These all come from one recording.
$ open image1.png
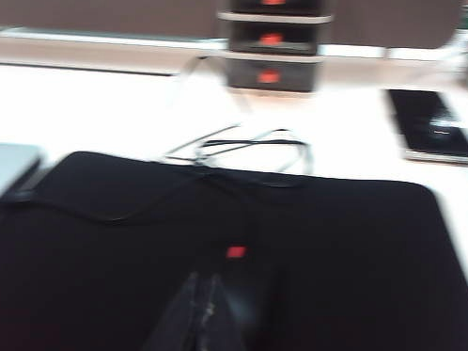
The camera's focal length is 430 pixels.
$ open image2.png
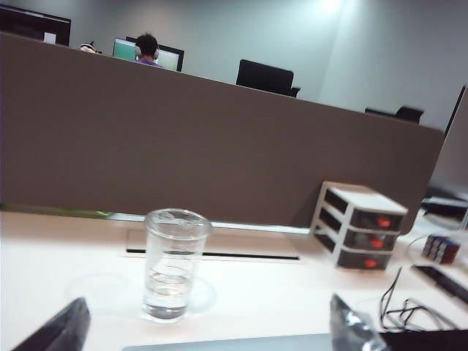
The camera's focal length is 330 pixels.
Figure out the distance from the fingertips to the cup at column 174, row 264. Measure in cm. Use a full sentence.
The gap between the jaw tips and the cup at column 174, row 264 is about 36.7 cm.

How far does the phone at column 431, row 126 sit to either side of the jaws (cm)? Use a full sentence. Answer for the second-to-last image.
The left/right gap between the gripper fingers and the phone at column 431, row 126 measures 20.5 cm right.

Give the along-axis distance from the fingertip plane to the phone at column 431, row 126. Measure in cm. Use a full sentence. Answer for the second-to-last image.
The approach depth from the fingertips to the phone at column 431, row 126 is about 34.3 cm.

